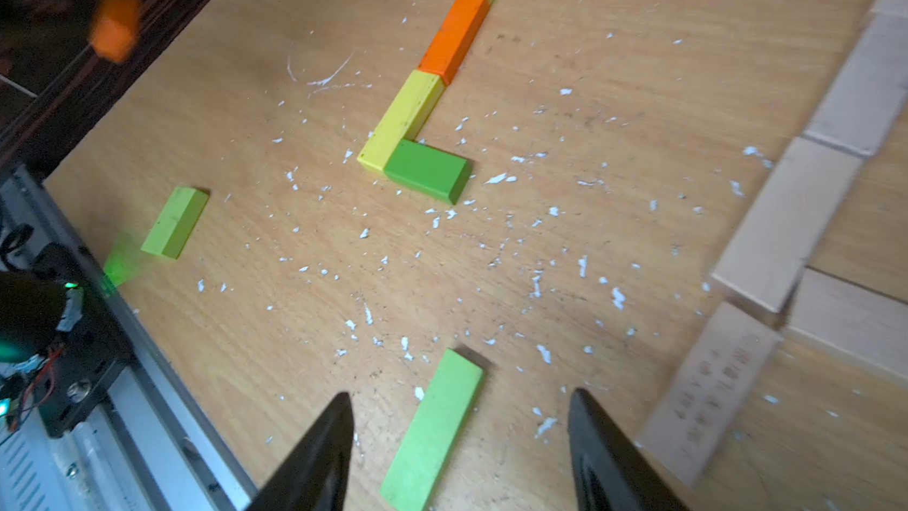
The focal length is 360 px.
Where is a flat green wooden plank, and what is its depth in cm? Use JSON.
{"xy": [432, 435], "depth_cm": 19.2}
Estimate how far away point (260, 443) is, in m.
0.231
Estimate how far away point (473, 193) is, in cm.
25.8
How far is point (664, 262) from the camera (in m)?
0.202
